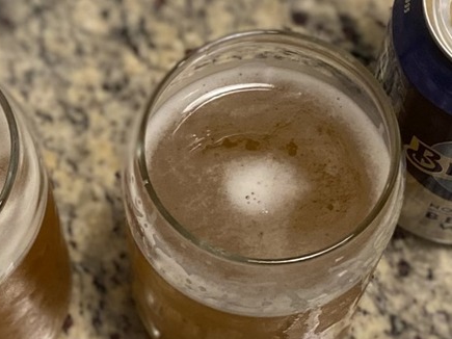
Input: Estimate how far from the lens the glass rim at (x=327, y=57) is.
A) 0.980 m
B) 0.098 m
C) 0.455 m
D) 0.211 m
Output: C
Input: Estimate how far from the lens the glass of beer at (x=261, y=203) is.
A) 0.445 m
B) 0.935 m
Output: A
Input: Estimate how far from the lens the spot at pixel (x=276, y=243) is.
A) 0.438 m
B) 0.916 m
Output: A
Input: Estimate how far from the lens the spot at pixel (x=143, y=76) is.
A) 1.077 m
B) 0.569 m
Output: B
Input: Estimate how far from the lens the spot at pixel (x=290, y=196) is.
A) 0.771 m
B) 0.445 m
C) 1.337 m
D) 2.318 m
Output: B
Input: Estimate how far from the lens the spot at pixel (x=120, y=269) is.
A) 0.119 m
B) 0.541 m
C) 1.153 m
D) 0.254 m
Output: B
